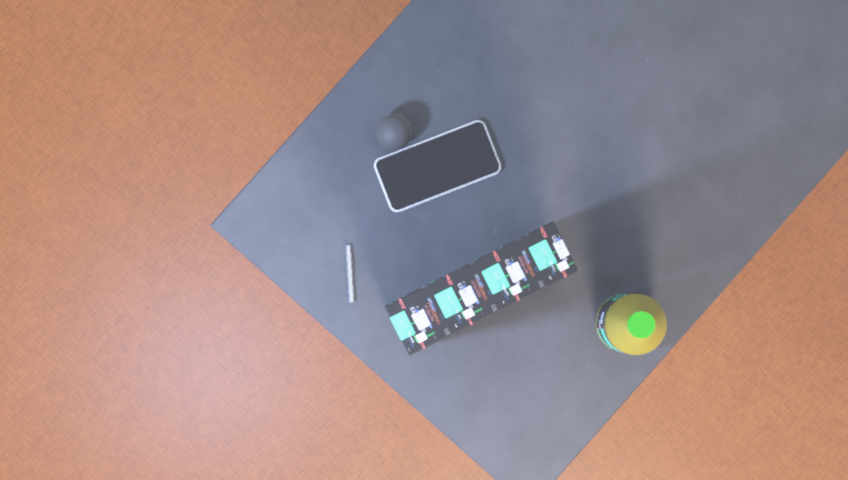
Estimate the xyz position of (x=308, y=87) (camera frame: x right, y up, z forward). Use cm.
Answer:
(-19.5, 25.8, 324.4)

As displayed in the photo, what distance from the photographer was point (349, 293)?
7.540 feet

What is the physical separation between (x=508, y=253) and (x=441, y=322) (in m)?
0.101

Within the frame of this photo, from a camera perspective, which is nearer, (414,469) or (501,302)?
(501,302)

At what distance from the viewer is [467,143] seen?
230.3 cm

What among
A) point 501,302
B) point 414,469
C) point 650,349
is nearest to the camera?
point 501,302

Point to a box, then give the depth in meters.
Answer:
(481, 288), 2.025 meters

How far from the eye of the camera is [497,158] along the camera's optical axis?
7.558ft

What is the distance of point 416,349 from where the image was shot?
2.023m

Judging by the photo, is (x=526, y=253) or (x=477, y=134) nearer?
(x=526, y=253)

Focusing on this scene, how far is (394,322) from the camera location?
2023 mm

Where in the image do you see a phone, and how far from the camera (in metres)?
[437,166], 2.302 metres

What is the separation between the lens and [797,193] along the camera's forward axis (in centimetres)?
231.5

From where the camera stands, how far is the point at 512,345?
230.5cm

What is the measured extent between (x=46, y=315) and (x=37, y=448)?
0.732 feet

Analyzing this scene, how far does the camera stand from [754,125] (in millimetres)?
2317

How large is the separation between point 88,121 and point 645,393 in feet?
3.427

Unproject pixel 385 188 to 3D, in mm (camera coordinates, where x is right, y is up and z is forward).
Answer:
(-46, 62, 2300)

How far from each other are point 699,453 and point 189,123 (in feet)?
3.358
